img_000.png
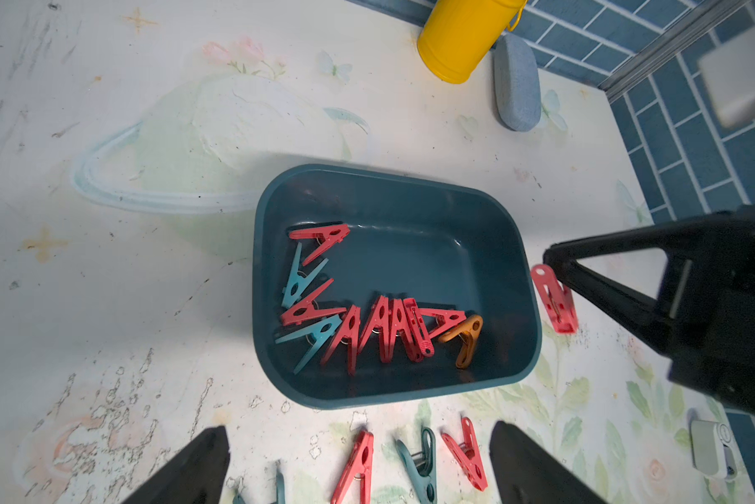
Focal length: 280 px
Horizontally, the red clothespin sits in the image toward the right.
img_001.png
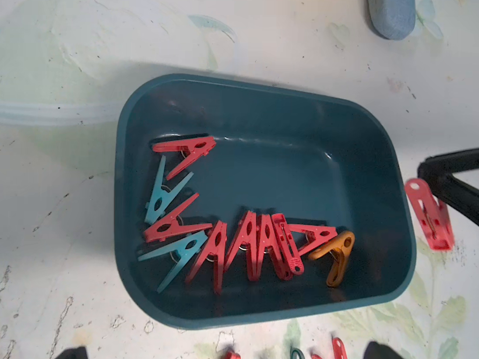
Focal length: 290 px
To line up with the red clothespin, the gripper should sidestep right.
